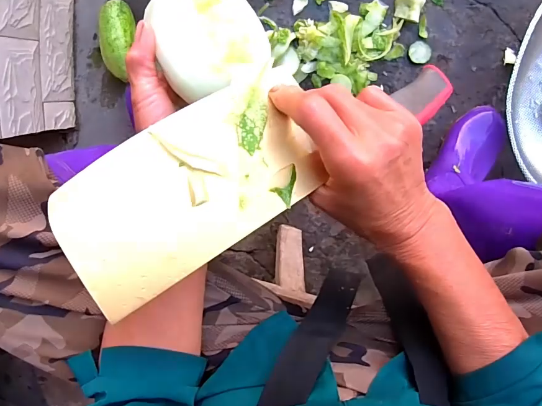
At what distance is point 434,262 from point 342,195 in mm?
79

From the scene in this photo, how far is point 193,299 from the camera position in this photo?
10.74 inches

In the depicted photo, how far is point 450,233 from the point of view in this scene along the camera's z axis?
238mm

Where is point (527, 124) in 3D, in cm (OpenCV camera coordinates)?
(39.4, -12.7, 48.2)

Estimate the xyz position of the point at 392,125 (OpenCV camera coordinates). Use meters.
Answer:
(0.071, -0.046, 0.213)

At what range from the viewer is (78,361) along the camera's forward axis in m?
0.257

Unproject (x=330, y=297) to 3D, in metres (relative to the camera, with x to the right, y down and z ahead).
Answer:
(0.050, 0.079, 0.313)

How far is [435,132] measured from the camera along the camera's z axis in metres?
0.526

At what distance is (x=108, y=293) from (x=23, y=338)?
0.443ft

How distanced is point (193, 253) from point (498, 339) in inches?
8.38

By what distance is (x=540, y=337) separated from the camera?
0.217m

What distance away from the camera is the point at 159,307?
0.257 meters

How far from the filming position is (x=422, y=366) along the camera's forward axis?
0.855 ft

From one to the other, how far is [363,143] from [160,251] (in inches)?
4.94

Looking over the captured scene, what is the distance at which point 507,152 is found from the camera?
1.679ft

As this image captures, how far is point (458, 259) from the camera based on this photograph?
0.768 ft

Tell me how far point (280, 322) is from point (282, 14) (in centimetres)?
43.9

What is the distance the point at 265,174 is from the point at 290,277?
0.275 metres
